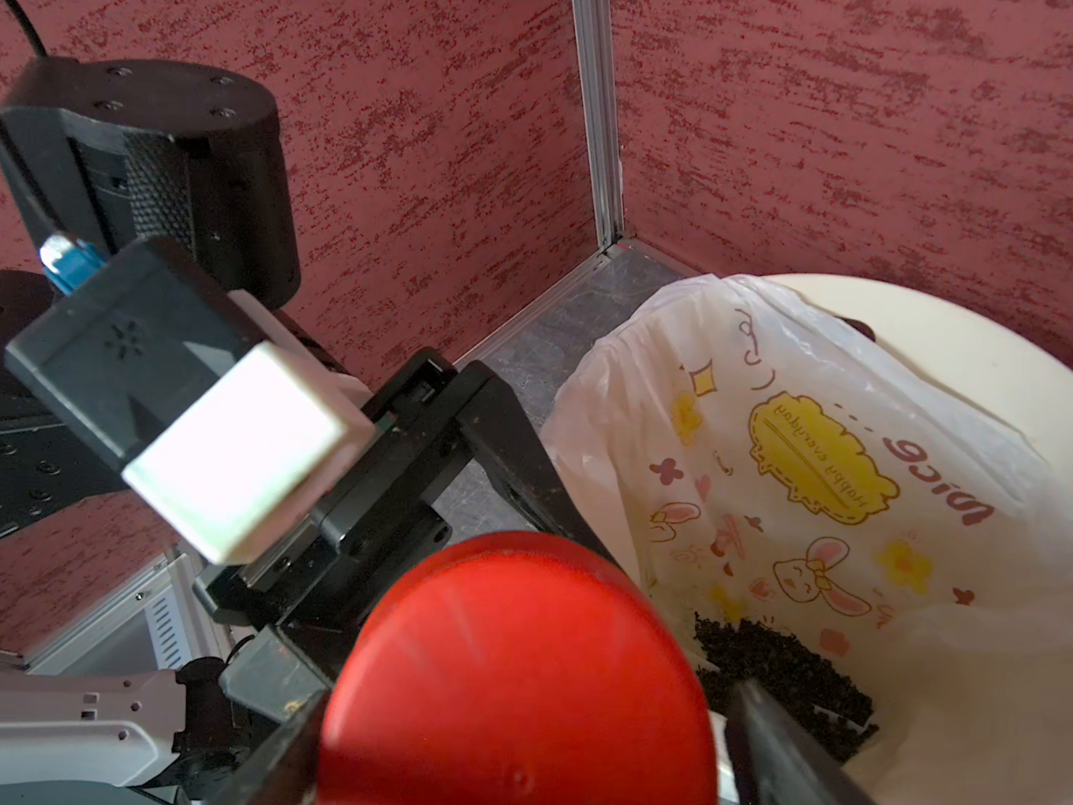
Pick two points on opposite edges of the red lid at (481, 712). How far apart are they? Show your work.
Actual size ≈ 5.9 cm
Edges: (327, 712), (706, 712)
Apparent size = 706 - 327 = 379 px
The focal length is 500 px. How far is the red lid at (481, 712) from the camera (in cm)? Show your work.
Depth = focal length * actual size / apparent size = 500 * 5.9 / 379 = 7.8 cm
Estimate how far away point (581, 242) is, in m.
0.849
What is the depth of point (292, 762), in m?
0.077
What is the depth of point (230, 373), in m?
0.080
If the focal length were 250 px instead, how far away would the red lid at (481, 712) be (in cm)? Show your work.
Depth = focal length * actual size / apparent size = 250 * 5.9 / 379 = 3.9 cm
